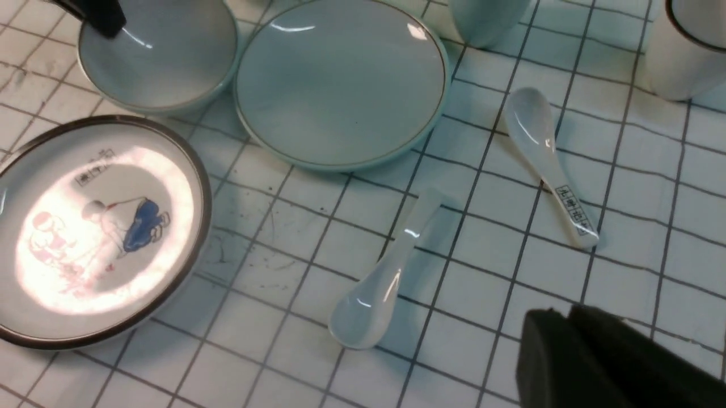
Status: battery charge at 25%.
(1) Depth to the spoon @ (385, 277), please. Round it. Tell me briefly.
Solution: Roughly 38 cm.
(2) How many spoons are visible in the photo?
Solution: There are two spoons visible.
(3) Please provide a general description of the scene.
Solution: Several pieces of tableware, including plates, bowls or cups, and spoons, are arranged on a white surface with a dark grid pattern. One plate with a dark rim bears a printed illustration of figures. Dark objects, which may be parts of a gripper, intrude at the upper left and lower right edges.
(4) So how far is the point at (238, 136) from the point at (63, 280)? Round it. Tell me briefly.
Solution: approx 17 cm
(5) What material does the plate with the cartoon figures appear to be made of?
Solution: It appears to be made of glazed ceramic.
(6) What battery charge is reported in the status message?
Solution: 25%.
